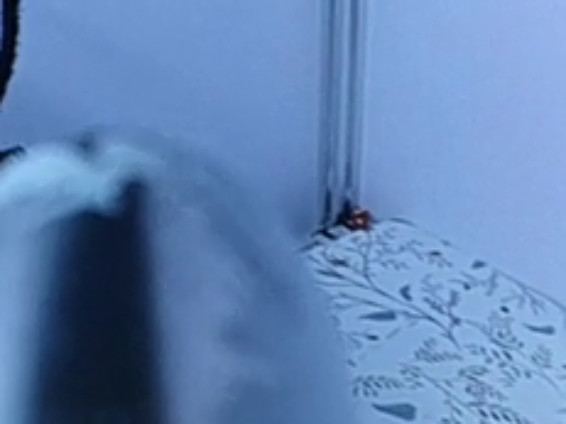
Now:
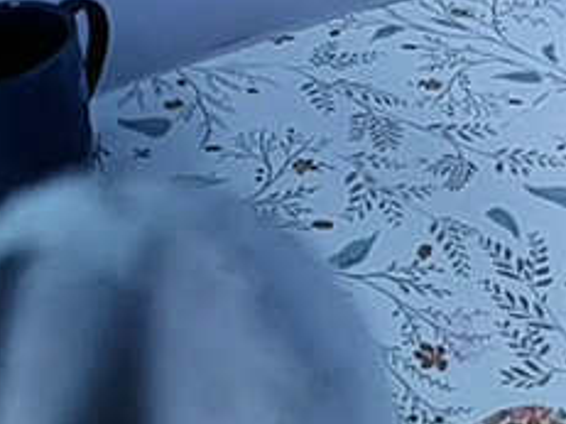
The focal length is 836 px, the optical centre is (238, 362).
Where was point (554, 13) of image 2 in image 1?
[415, 256]
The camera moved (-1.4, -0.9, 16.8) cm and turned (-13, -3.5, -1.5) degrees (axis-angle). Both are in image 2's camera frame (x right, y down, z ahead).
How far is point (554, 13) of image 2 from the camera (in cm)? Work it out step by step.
Same point in image 1: (415, 256)
Lens distortion: too large to triangulate
Depth ≈ 53.4 cm
